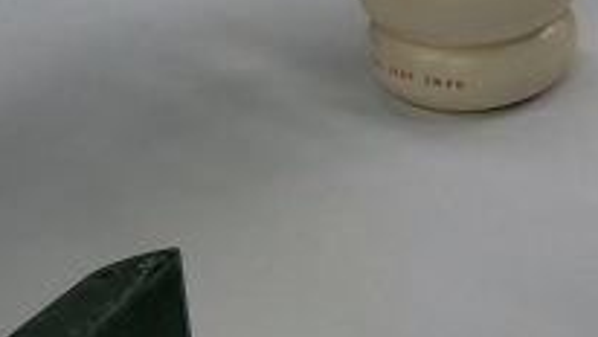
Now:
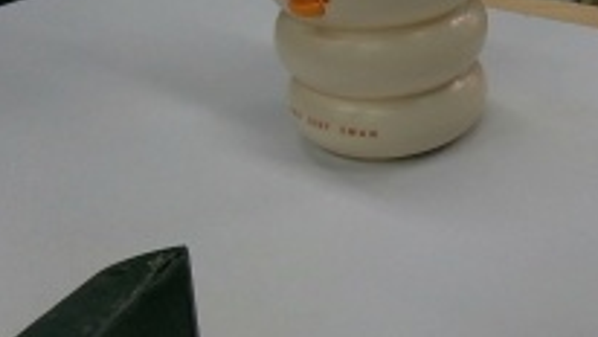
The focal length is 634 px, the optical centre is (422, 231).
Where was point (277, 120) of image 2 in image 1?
[353, 71]
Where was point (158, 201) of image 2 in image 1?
[238, 155]
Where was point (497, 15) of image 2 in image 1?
out of view
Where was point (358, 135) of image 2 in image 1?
[443, 85]
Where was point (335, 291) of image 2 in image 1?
[425, 249]
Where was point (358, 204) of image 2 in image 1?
[443, 158]
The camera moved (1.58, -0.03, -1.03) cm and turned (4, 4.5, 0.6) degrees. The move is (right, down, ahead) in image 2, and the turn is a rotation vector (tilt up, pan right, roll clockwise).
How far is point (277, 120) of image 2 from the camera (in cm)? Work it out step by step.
In image 1: (353, 71)
Lens distortion: small
Corrected for the turn = (353, 71) rotated by (-4, -4.5, -0.6) degrees = (302, 117)
Shift in x = 302 − 277 = 25 px
Pixels from centre = 302 − 422 = -120 px
Depth = (focal length × move right − pixels from centre × move ahead) ÷ shift = (634 × 1.58 − (-120) × (-1.03)) ÷ 25 = (1001.72 − 123.6) ÷ 25 = 878.12 ÷ 25 = 35.1 cm
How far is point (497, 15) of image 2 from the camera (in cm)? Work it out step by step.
In image 1: out of view, so can't triangulate
Estimated depth ≈ 45.3 cm
